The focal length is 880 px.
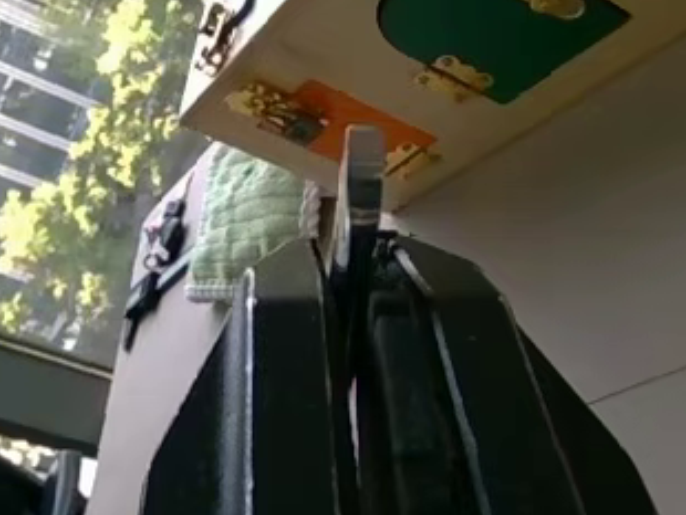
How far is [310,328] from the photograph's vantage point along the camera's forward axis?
0.245 feet

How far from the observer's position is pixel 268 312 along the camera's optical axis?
0.250 feet

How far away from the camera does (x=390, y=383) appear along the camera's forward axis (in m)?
0.072

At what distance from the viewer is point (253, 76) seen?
37.3cm

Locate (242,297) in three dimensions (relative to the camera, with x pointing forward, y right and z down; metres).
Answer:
(0.080, -0.009, 0.004)

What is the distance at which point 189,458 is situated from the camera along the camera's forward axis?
6.6 cm

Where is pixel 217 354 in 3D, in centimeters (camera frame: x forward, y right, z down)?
(7.6, -1.1, 0.8)

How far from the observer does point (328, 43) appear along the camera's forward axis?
353 mm

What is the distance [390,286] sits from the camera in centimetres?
8.3

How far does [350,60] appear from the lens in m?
0.360

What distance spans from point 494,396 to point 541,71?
1.010 ft

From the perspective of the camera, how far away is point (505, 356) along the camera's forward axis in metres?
0.072

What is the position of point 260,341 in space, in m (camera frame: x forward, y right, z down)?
(0.073, -0.007, 0.007)
